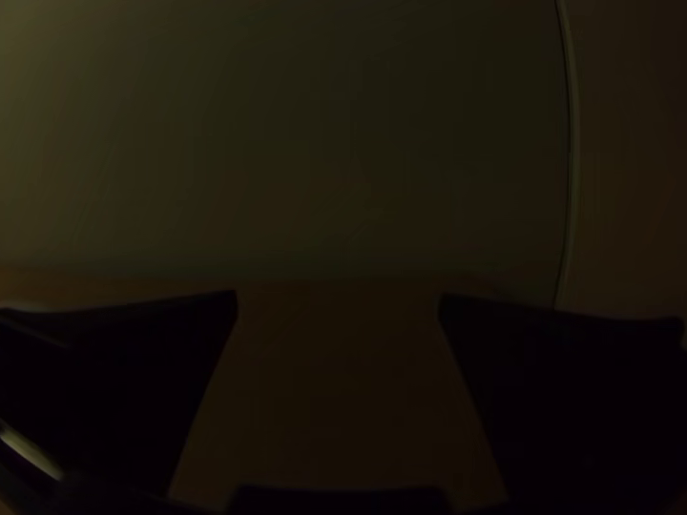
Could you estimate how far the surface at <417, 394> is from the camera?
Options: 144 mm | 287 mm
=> 287 mm
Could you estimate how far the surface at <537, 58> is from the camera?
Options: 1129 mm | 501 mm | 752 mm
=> 501 mm
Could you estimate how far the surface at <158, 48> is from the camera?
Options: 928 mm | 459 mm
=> 459 mm
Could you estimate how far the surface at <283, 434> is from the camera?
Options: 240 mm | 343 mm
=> 240 mm
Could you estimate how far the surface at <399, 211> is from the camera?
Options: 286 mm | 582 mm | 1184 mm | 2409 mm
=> 582 mm
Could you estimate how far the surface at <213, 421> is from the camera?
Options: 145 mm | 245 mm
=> 245 mm
